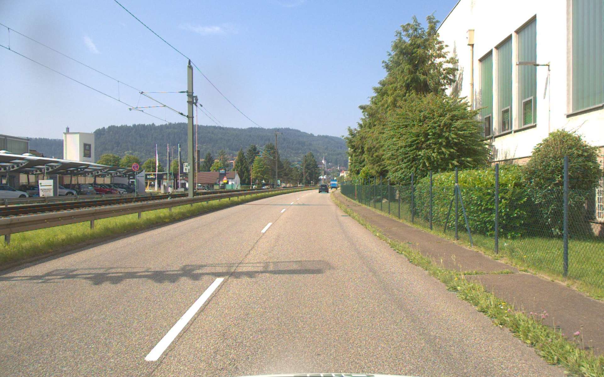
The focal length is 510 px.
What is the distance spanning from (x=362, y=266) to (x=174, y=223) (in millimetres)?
11129

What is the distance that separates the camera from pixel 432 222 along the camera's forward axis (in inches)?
701

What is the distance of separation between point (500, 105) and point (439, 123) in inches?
209

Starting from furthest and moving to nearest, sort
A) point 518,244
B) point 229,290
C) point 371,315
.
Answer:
point 518,244 > point 229,290 > point 371,315

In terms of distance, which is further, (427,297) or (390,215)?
(390,215)

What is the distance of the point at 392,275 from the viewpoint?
8.78 metres

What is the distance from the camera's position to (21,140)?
74.9 meters

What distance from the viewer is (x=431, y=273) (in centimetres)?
901

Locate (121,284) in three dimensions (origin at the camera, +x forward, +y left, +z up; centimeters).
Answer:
(761, 278, -142)

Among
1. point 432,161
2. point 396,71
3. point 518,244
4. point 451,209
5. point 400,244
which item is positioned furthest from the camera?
point 396,71

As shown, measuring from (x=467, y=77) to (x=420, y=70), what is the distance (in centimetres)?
467

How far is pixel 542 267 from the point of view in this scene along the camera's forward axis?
865cm

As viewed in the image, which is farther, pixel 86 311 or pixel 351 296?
pixel 351 296

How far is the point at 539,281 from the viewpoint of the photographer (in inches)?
301

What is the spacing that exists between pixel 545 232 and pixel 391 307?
27.9ft

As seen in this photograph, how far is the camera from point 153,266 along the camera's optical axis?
929 centimetres

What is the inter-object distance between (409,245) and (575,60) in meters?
9.37

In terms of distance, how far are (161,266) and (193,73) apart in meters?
29.1

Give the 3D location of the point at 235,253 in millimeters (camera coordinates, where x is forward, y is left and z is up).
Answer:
(11117, 1557, -1428)

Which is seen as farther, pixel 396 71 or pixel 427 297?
pixel 396 71

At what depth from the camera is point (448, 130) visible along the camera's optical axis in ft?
64.4

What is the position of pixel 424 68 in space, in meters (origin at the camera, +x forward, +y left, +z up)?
(24.57, -5.67, 5.38)

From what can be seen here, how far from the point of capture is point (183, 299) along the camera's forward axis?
6.72m
